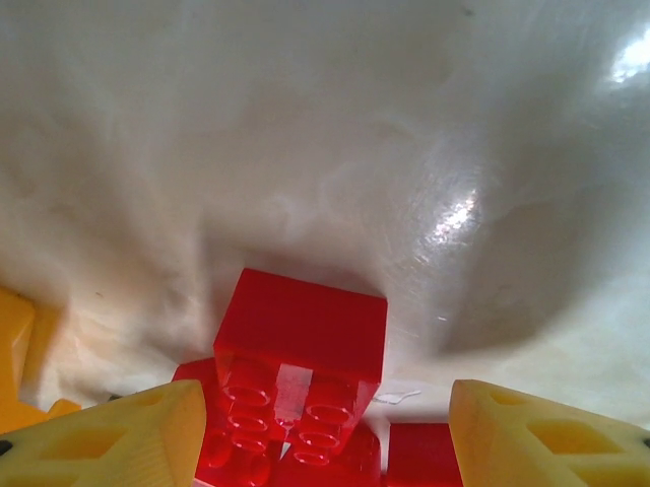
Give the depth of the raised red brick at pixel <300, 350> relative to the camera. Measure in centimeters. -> It's about 7.6 centimeters away.
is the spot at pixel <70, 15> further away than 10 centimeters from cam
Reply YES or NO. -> NO
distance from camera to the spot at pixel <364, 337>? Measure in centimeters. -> It's about 8.0 centimeters away.
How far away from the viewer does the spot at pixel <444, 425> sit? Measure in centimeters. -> Looks like 12.8 centimeters.
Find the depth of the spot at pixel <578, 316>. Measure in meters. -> 0.079 meters, roughly.
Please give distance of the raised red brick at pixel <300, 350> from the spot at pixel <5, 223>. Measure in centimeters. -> That's roughly 7.4 centimeters.
